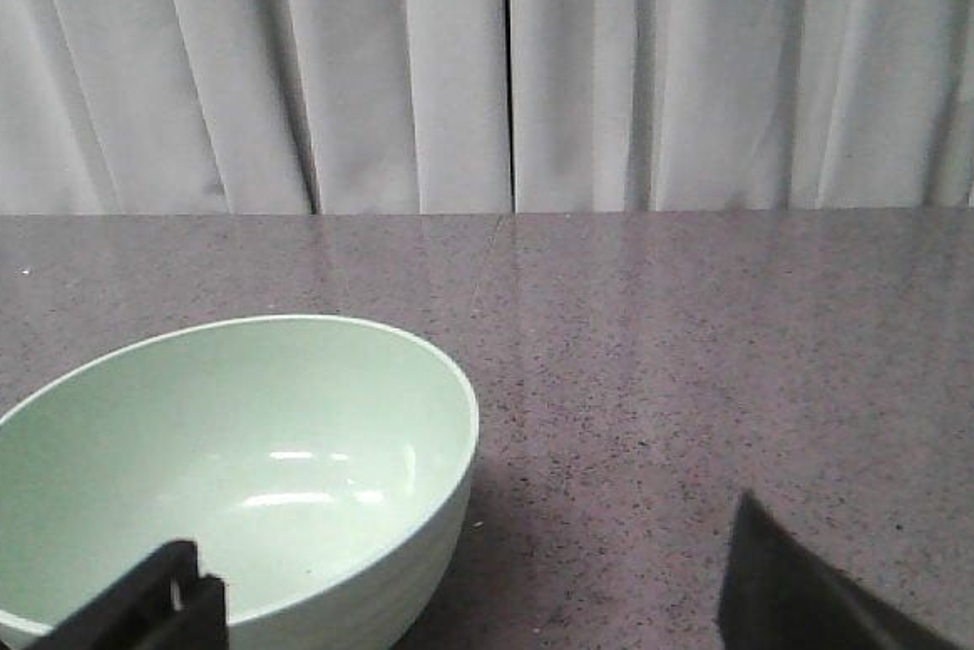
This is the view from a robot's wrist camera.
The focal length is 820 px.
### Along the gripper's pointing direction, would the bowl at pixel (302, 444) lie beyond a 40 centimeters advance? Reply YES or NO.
NO

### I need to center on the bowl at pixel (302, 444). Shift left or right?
left

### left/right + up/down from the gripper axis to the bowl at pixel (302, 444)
left: 8.0 centimeters and down: 11.1 centimeters

